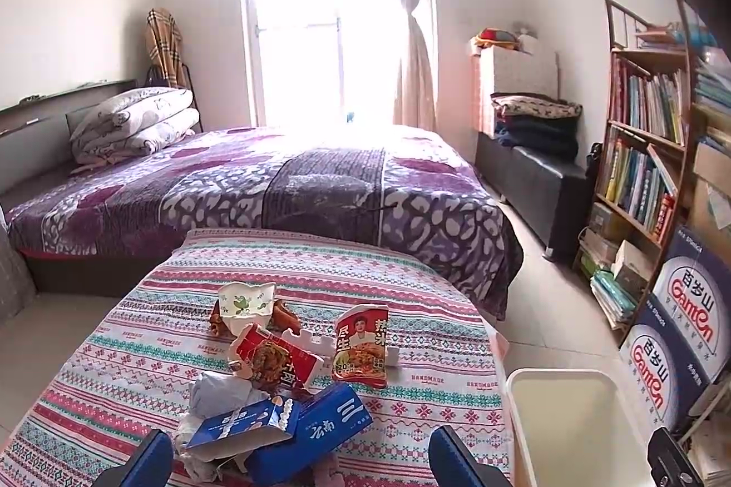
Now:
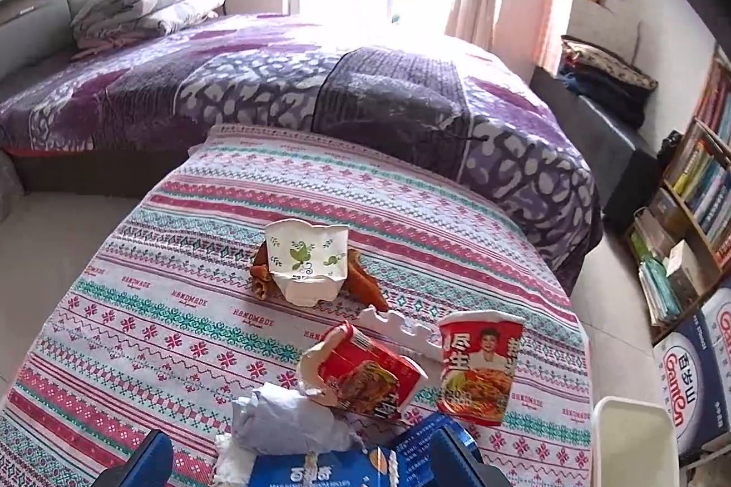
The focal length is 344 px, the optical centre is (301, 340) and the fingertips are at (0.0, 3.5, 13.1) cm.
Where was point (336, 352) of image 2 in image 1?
[246, 339]
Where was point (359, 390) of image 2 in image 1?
[263, 362]
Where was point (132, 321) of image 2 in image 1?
[129, 357]
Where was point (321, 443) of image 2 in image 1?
[243, 400]
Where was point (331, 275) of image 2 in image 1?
[260, 313]
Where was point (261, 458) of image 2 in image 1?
[207, 420]
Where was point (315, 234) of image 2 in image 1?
[252, 291]
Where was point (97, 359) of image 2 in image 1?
[102, 380]
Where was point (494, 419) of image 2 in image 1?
[375, 377]
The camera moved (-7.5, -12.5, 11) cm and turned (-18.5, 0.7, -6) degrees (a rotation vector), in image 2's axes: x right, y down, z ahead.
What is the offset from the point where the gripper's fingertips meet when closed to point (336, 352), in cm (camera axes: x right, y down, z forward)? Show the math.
In image 1: (246, 339)
Lens distortion: small
Without the rotation = (246, 339) rotated by (18.5, -0.7, 6) degrees = (245, 217)
Parallax in y = 217 − 352 = -135 px
Pixels from centre = 217 − 340 = -123 px
Depth = (focal length × move down − pixels from centre × move ahead) ÷ parallax = (344 × (-12.5) − (-123) × 11) ÷ (-135) = (-4300 − (-1353)) ÷ (-135) = -2947 ÷ (-135) = 21.8 cm
Right of the camera = (x − centre x) × depth ÷ focal length = (336 − 301) × 21.8 ÷ 344 = 2.2 cm
Down from the camera = (y − centre y) × depth ÷ focal length = (352 − 340) × 21.8 ÷ 344 = 0.8 cm
From the fingertips = (right, down, depth) − fingertips = (2.2, 0.8, 21.8) − (0.0, 3.5, 13.1) = (2.2, -2.7, 8.7) cm
Between the fingers? no
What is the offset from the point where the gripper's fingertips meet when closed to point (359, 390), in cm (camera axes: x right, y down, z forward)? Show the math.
In image 1: (263, 362)
Lens distortion: small
Without the rotation = (263, 362) rotated by (18.5, -0.7, 6) degrees = (261, 244)
Parallax in y = 244 − 390 = -146 px
Pixels from centre = 244 − 340 = -96 px
Depth = (focal length × move down − pixels from centre × move ahead) ÷ parallax = (344 × (-12.5) − (-96) × 11) ÷ (-146) = (-4300 − (-1056)) ÷ (-146) = -3244 ÷ (-146) = 22.2 cm
Right of the camera = (x − centre x) × depth ÷ focal length = (359 − 301) × 22.2 ÷ 344 = 3.7 cm
Down from the camera = (y − centre y) × depth ÷ focal length = (390 − 340) × 22.2 ÷ 344 = 3.2 cm
From the fingertips = (right, down, depth) − fingertips = (3.7, 3.2, 22.2) − (0.0, 3.5, 13.1) = (3.7, -0.3, 9.1) cm
Between the fingers? no
